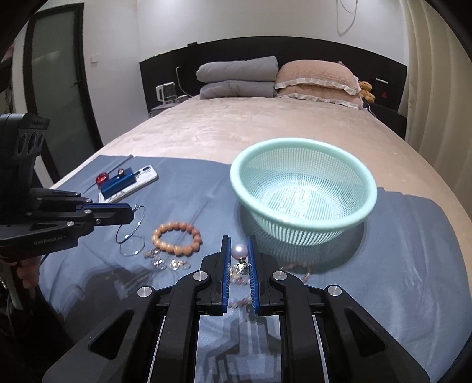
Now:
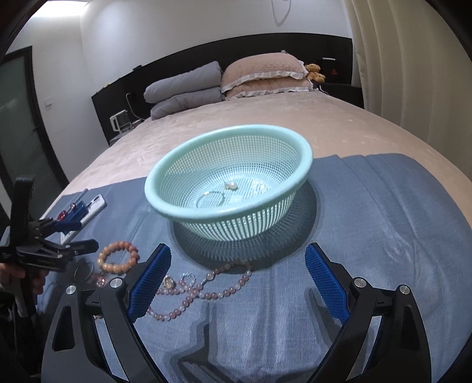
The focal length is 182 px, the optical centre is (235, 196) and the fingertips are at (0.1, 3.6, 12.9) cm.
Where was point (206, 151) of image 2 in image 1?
[281, 155]
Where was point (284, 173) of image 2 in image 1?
[343, 196]
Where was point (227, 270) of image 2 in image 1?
[290, 269]
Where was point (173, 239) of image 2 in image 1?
[240, 230]
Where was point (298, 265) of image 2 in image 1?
[347, 276]
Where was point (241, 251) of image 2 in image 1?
[302, 255]
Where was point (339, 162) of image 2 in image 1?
[383, 195]
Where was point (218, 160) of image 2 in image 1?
[288, 166]
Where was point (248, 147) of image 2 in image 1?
[316, 162]
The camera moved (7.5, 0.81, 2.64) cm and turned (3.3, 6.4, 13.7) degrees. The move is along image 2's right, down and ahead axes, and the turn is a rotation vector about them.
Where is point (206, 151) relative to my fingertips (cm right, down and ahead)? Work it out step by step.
Match in image 1: (281, 155)
Lens distortion: small
Without the rotation = (281, 155) rotated by (-3.3, -6.4, -13.7) degrees = (250, 159)
Disparity in x = 250 - 206 = 44 px
Pixels from centre = 250 - 235 = 15 px
Depth = (focal length * move right - pixels from centre * move ahead) / disparity = (182 * 7.5 - 15 * 2.64) / 44 = (1365 - 39.6) / 44 = 1325.4 / 44 = 30.1 cm
Right of the camera ~ -4.9 cm
Down from the camera ~ -7.6 cm
Offset = (right, down, depth) - fingertips = (-4.9, -7.6, 30.1) - (0.1, 3.6, 12.9) = (-5.0, -11.2, 17.2) cm
Between the fingers? no
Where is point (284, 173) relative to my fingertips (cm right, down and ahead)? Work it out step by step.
Match in image 1: (343, 196)
Lens distortion: too large to triangulate
Depth by eye ~ 26.3 cm
Right of the camera ~ 7.3 cm
Down from the camera ~ -3.3 cm
Offset = (right, down, depth) - fingertips = (7.3, -3.3, 26.3) - (0.1, 3.6, 12.9) = (7.2, -6.9, 13.4) cm
Between the fingers? no
